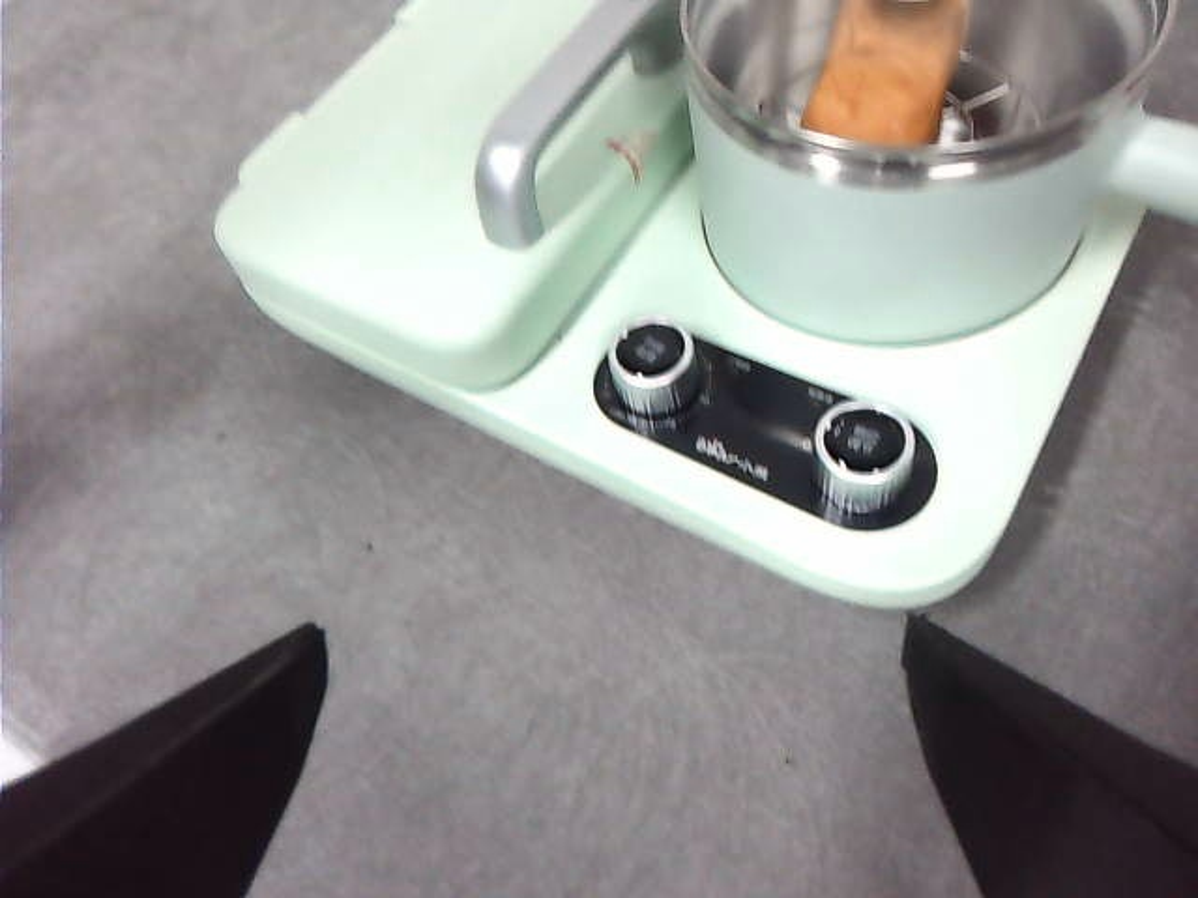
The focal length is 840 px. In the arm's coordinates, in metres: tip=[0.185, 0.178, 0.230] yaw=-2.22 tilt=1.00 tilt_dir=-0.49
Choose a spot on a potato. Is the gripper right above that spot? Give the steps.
Potato: at (880, 75)
Going straight down, the gripper lands at: (752, 873)
Offset right in the picture ≈ 0.074 m
Offset up in the picture ≈ 0.225 m
Picture right, in the arm's axes = (cos(yaw), sin(yaw)) = (cos(-2.22), sin(-2.22)) = (-0.605, -0.797)
Picture up, in the arm's axes = (-sin(yaw), cos(yaw)) = (0.797, -0.605)
Move = offset right * picture right + offset up * picture up = 0.074 * (-0.605, -0.797) + 0.225 * (0.797, -0.605) = (0.135, -0.195) m
Target = tip + move = (0.185, 0.178) + (0.135, -0.195) = (0.320, -0.017) m
Distance to move = sqrt(0.135^2 + (-0.195)^2) = 0.237 m
Lined up (within 0.02 m)? 0.237 >= 0.02, so no
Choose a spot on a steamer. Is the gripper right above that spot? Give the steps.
Steamer: at (899, 232)
Going straight down, the gripper lands at: (752, 873)
Offset right in the picture ≈ 0.072 m
Offset up in the picture ≈ 0.168 m
Picture right, in the arm's axes = (cos(yaw), sin(yaw)) = (cos(-2.22), sin(-2.22)) = (-0.605, -0.797)
Picture up, in the arm's axes = (-sin(yaw), cos(yaw)) = (0.797, -0.605)
Move = offset right * picture right + offset up * picture up = 0.072 * (-0.605, -0.797) + 0.168 * (0.797, -0.605) = (0.090, -0.159) m
Target = tip + move = (0.185, 0.178) + (0.090, -0.159) = (0.275, 0.019) m
Distance to move = sqrt(0.090^2 + (-0.159)^2) = 0.183 m
Lined up (within 0.02 m)? 0.183 >= 0.02, so no
